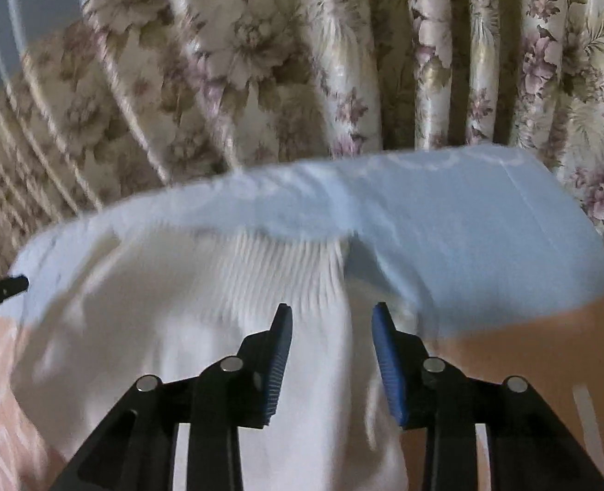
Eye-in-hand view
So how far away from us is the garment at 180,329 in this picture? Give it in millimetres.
212 mm
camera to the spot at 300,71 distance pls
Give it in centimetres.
44.9 cm
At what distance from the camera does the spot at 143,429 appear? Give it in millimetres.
51 mm
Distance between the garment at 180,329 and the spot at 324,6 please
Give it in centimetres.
41.8 cm
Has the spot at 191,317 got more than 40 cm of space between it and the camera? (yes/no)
no
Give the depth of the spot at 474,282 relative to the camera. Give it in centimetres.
19.2 cm
